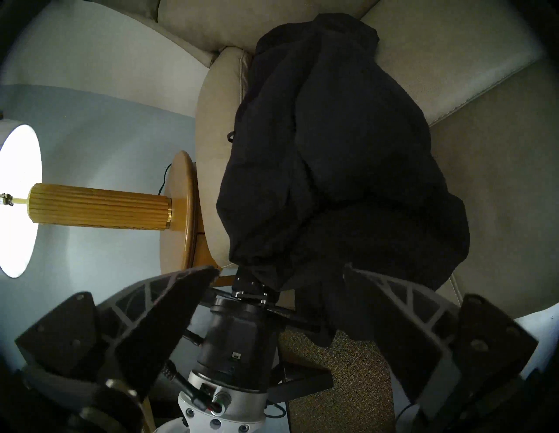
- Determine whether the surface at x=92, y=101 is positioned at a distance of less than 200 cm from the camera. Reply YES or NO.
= YES
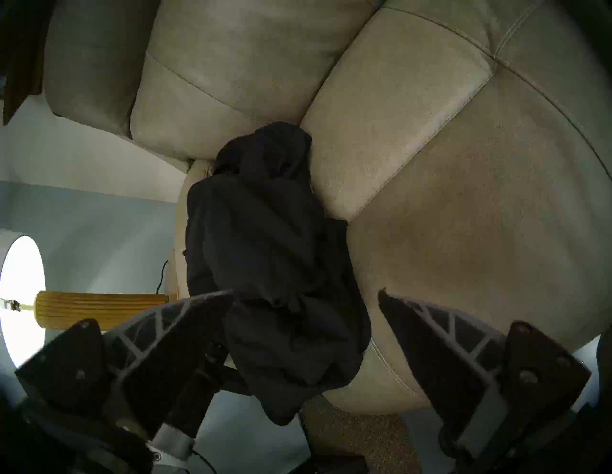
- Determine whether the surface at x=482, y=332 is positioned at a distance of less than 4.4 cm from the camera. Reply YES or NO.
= NO
